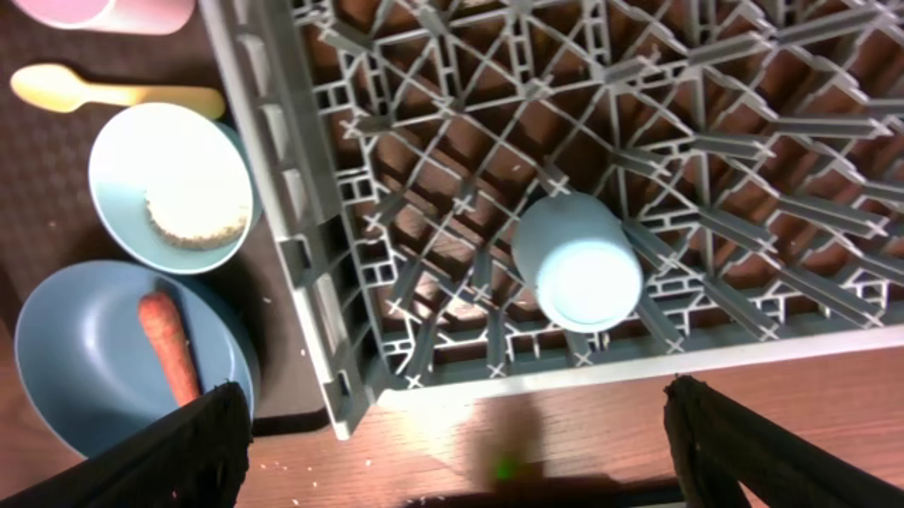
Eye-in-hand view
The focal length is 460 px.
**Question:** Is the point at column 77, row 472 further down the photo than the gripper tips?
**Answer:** yes

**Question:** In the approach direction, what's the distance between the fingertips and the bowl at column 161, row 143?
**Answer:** about 26.6 cm

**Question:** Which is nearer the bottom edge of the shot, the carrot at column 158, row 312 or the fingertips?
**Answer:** the fingertips

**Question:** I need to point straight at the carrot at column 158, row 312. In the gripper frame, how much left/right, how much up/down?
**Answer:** 23.8 cm left and 12.9 cm down

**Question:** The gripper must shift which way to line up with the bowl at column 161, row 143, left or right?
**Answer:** left

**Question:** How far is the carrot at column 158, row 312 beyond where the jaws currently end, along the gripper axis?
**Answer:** about 24.5 cm

